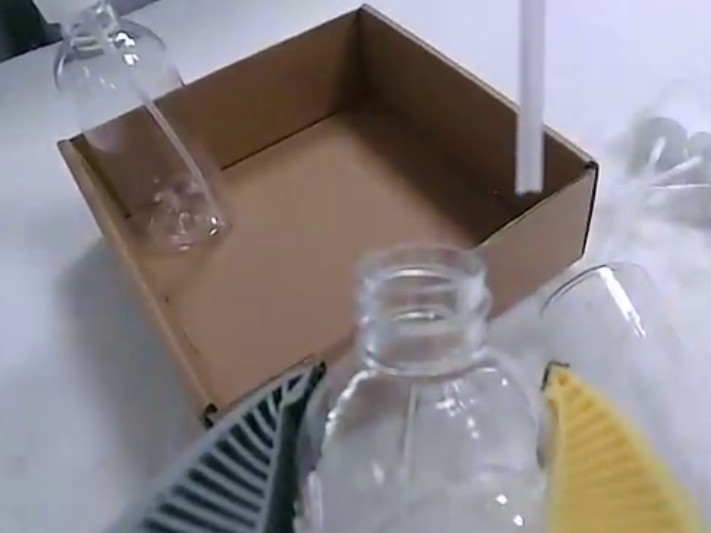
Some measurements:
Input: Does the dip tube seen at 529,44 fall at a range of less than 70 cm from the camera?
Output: Yes.
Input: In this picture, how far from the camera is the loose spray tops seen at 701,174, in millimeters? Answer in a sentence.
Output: Measured from the camera, the loose spray tops seen at 701,174 is 281 mm away.
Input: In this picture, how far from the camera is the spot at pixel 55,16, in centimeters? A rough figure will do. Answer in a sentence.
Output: The z-distance from the camera to the spot at pixel 55,16 is 22 cm.
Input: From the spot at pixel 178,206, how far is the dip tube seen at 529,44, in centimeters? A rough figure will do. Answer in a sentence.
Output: The distance from the spot at pixel 178,206 to the dip tube seen at 529,44 is 22 cm.
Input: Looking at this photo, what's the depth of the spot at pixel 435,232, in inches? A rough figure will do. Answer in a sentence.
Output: Looking through the camera, the spot at pixel 435,232 is about 11 in away.
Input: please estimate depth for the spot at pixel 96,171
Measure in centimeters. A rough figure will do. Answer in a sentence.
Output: In this image, the depth of the spot at pixel 96,171 is roughly 28 cm.
